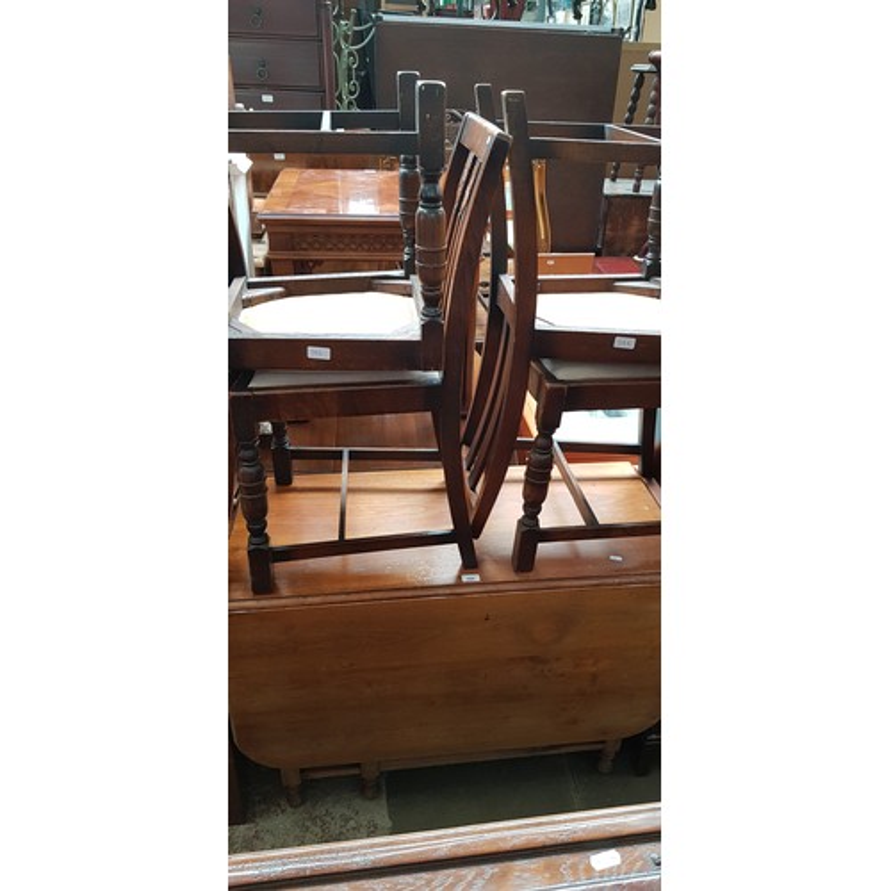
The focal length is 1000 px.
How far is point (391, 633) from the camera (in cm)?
217.7
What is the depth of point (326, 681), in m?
2.203
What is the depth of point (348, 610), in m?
2.146
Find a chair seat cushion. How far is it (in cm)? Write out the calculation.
Pixel: (341, 378)
Edge pixels: (252, 380), (441, 376)
Apparent size = sqrt((441 - 252)^2 + (380 - 376)^2) = 189 px
True size ≈ 38.0 cm
Distance = focal length * true size / apparent size = 1000 * 38.0 / 189 = 201.1 cm
